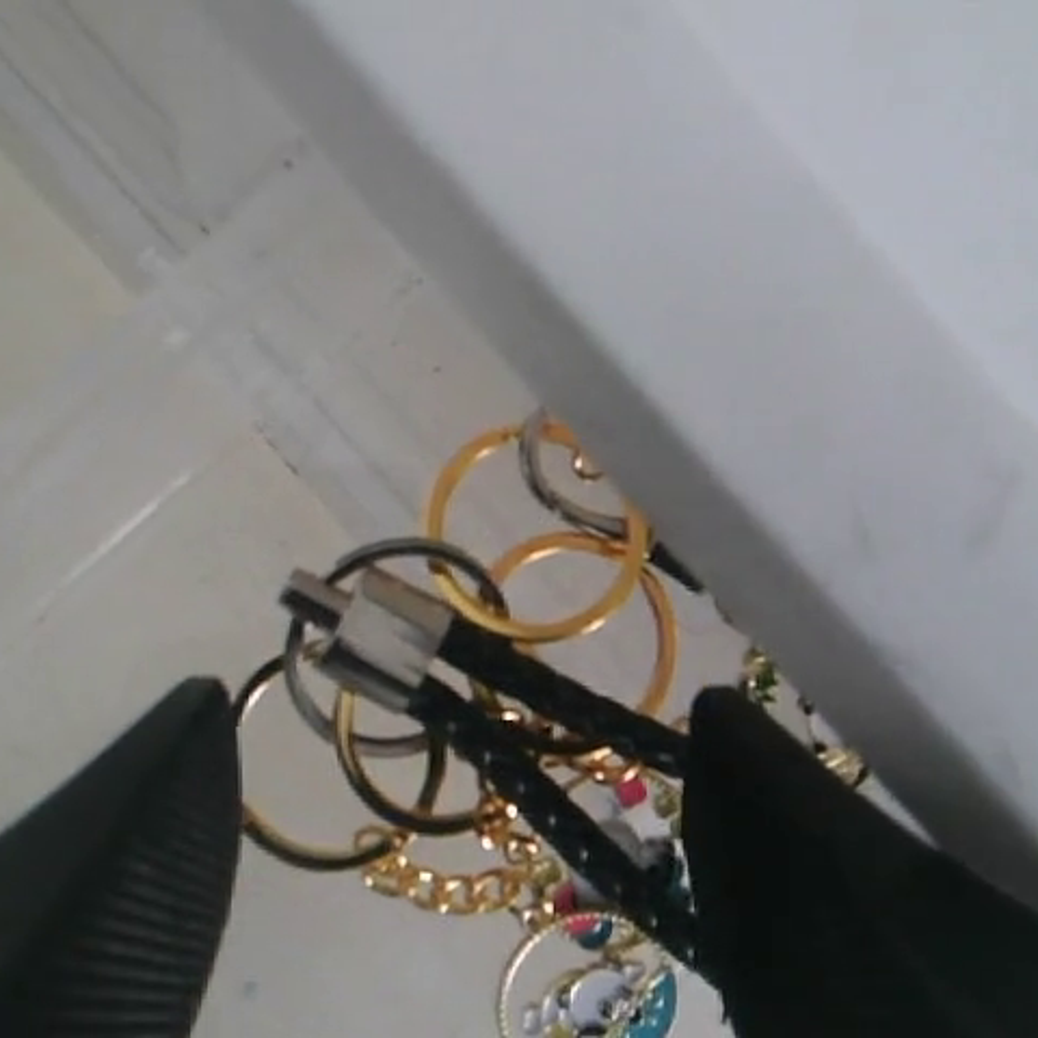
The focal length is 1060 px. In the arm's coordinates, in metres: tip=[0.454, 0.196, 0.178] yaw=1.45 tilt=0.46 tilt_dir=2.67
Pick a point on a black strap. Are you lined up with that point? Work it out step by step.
Black strap: at (533, 693)
Where the gripper would land: (454, 742)
Error right in the picture ≈ 0.009 m
Error up in the picture ≈ 0.006 m
Picture right, in the arm's axes = (cos(yaw), sin(yaw)) = (cos(1.45), sin(1.45)) = (0.121, 0.993)
Picture up, in the arm's axes = (-sin(yaw), cos(yaw)) = (-0.993, 0.121)
Move = error right · picture right + error up · picture up = 0.009 · (0.121, 0.993) + 0.006 · (-0.993, 0.121) = (-0.005, 0.010) m
Target = tip + move = (0.454, 0.196) + (-0.005, 0.010) = (0.449, 0.206) m
Distance to move = √((-0.005)² + 0.010²) = 0.011 m
Lined up (within 0.02 m)? 0.011 < 0.02, so yes
